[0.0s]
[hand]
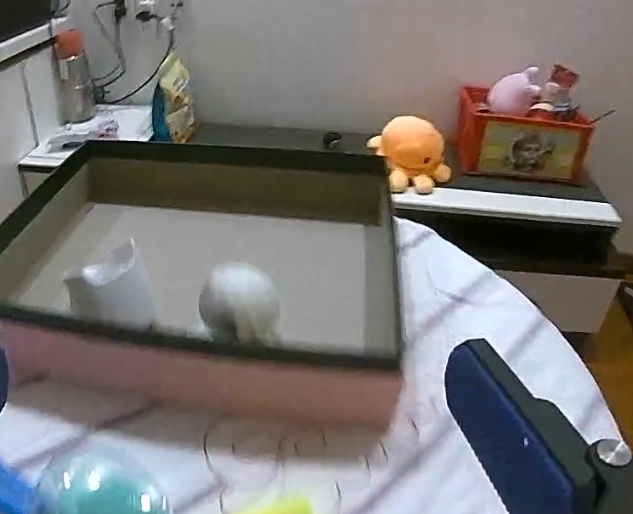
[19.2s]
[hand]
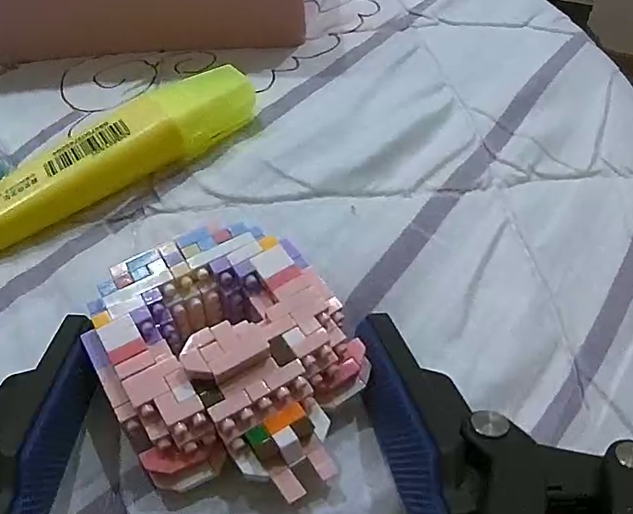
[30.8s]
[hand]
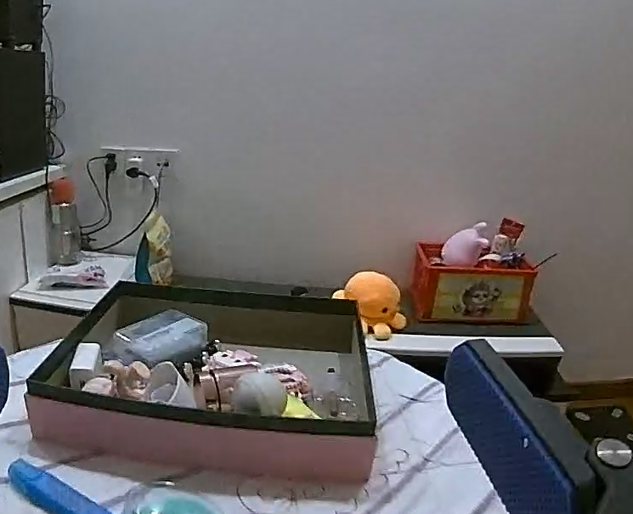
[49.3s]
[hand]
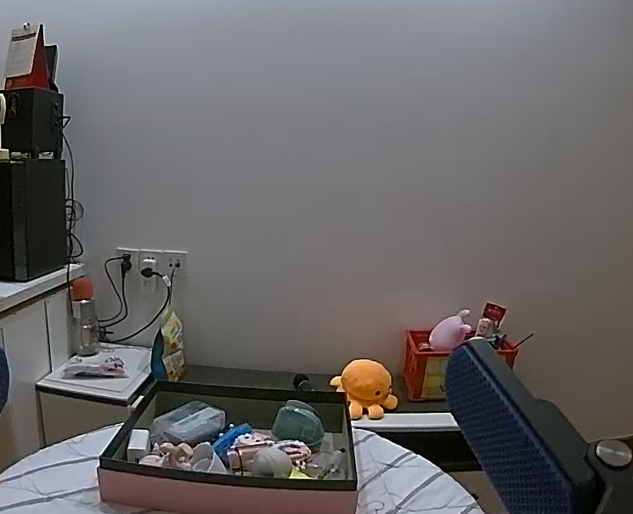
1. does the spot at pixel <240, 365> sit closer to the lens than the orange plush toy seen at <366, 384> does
no
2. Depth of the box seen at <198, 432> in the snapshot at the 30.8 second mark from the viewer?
The box seen at <198, 432> in the snapshot at the 30.8 second mark sits about 374 mm away.
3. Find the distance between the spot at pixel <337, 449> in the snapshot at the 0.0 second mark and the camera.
Maybe 274 mm.
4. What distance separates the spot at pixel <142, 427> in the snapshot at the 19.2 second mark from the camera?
Roughly 93 mm.
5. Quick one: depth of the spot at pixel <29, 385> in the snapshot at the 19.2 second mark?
Looks like 82 mm.
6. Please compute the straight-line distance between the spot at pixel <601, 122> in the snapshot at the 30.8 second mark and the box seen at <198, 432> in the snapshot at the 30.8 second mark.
1560 mm or so.
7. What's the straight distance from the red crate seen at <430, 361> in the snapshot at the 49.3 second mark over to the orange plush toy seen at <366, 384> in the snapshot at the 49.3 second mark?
Close to 216 mm.
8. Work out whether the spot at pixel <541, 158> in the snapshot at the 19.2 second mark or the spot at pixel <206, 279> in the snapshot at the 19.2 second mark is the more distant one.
The spot at pixel <541, 158> in the snapshot at the 19.2 second mark is further.
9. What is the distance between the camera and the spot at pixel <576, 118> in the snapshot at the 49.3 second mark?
1607 mm.
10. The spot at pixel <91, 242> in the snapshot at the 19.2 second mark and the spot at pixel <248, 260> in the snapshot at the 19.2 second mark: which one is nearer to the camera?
Pretty sure it's the spot at pixel <248, 260> in the snapshot at the 19.2 second mark.
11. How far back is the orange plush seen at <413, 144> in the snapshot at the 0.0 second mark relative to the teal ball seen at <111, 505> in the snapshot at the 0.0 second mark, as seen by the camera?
916 mm farther.
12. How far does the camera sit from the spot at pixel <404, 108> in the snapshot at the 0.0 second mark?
Maybe 1374 mm.
